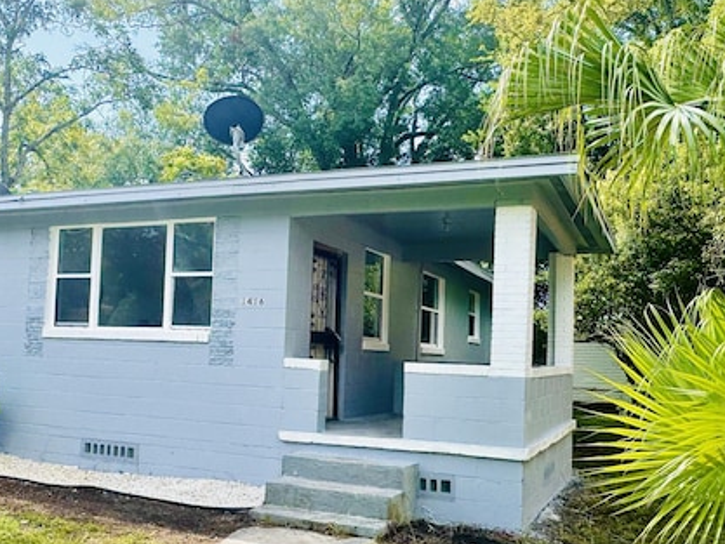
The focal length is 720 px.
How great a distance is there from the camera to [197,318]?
24.6 ft

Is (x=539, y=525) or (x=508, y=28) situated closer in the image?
(x=539, y=525)

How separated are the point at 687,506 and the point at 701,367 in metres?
0.64

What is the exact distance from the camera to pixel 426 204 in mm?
6758

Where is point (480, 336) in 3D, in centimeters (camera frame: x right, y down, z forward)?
(271, 149, 1669)

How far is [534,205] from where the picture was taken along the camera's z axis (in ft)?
21.0

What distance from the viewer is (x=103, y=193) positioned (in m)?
7.50

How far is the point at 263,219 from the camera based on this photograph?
7.22m

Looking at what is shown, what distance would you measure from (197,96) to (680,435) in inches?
887

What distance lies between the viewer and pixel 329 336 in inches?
338

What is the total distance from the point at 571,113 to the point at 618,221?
363 inches

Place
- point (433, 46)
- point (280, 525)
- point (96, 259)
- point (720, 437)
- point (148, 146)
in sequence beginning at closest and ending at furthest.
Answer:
point (720, 437)
point (280, 525)
point (96, 259)
point (433, 46)
point (148, 146)

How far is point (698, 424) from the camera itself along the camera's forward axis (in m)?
2.99

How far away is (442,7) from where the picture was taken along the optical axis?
21451mm

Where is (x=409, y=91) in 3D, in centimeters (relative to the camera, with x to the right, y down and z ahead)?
(130, -509, 2060)

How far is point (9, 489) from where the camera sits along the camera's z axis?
6.70 m

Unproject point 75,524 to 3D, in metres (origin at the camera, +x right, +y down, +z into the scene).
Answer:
(-2.34, 2.05, 5.67)

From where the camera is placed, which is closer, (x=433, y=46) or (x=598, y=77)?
(x=598, y=77)

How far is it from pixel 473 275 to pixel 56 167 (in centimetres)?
1762

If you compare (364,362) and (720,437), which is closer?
(720,437)

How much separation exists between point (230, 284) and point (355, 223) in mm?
2120

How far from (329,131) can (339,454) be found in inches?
561

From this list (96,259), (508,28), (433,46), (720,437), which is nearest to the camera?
(720,437)
